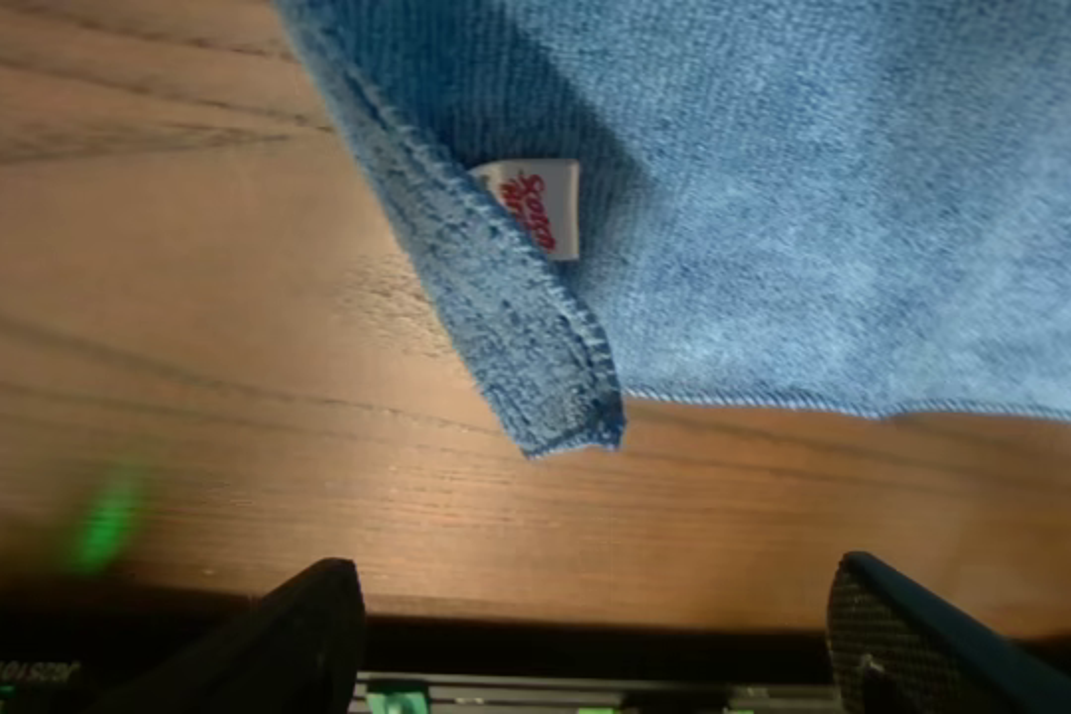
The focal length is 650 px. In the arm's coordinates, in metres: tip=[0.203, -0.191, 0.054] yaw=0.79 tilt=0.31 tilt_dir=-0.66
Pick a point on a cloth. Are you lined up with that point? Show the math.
Cloth: at (899, 179)
Going straight down, the gripper lands at: (570, 313)
Offset right in the image ≈ 0.061 m
Offset up in the image ≈ 0.032 m
Image right, in the arm's axes = (cos(yaw), sin(yaw)) = (cos(0.79), sin(0.79)) = (0.704, 0.710)
Image up, in the arm's axes = (-sin(yaw), cos(yaw)) = (-0.710, 0.704)
Move = offset right · image right + offset up · image up = 0.061 · (0.704, 0.710) + 0.032 · (-0.710, 0.704) = (0.020, 0.066) m
Target = tip + move = (0.203, -0.191) + (0.020, 0.066) = (0.223, -0.125) m
Length of the move = √(0.020² + 0.066²) = 0.069 m
Lined up (within 0.02 m)? 0.069 ≥ 0.02, so no
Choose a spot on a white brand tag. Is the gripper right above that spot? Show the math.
White brand tag: at (532, 185)
Going straight down, the gripper lands at: (570, 313)
Offset right in the image ≈ -0.007 m
Offset up in the image ≈ 0.033 m
Image right, in the arm's axes = (cos(yaw), sin(yaw)) = (cos(0.79), sin(0.79)) = (0.704, 0.710)
Image up, in the arm's axes = (-sin(yaw), cos(yaw)) = (-0.710, 0.704)
Move = offset right · image right + offset up · image up = -0.007 · (0.704, 0.710) + 0.033 · (-0.710, 0.704) = (-0.028, 0.018) m
Target = tip + move = (0.203, -0.191) + (-0.028, 0.018) = (0.175, -0.173) m
Length of the move = √((-0.028)² + 0.018²) = 0.033 m
Lined up (within 0.02 m)? 0.033 ≥ 0.02, so no
